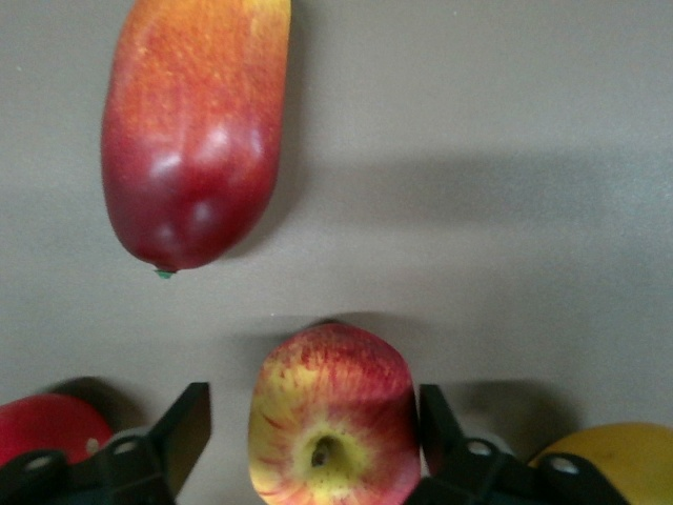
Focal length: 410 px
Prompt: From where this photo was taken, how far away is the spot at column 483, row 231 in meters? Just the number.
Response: 0.185

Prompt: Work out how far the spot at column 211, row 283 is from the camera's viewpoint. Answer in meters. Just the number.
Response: 0.197

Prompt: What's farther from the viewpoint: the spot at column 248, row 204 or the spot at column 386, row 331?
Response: spot at column 386, row 331

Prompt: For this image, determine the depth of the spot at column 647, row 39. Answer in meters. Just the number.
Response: 0.170

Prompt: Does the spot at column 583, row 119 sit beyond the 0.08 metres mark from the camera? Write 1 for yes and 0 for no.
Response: 1

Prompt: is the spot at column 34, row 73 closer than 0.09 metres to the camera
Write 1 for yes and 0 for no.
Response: 0

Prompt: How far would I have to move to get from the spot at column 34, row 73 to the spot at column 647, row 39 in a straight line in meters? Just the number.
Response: 0.272

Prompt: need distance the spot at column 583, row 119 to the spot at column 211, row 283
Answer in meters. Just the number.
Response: 0.184

